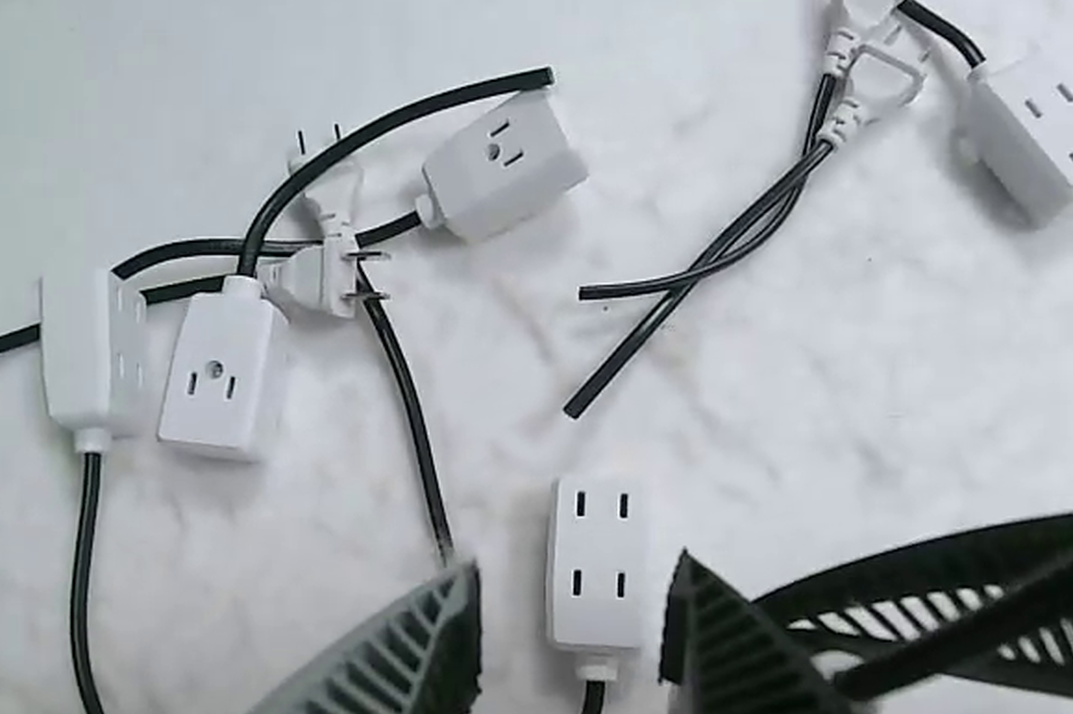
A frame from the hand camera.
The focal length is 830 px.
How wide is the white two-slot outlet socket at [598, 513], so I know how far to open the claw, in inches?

1.0 in.

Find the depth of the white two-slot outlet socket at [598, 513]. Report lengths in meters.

0.233 m.

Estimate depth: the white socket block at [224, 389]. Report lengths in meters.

0.251 m.

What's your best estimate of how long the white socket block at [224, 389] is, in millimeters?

56 mm.

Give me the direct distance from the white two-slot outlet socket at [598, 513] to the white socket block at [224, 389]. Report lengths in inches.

4.6 in.

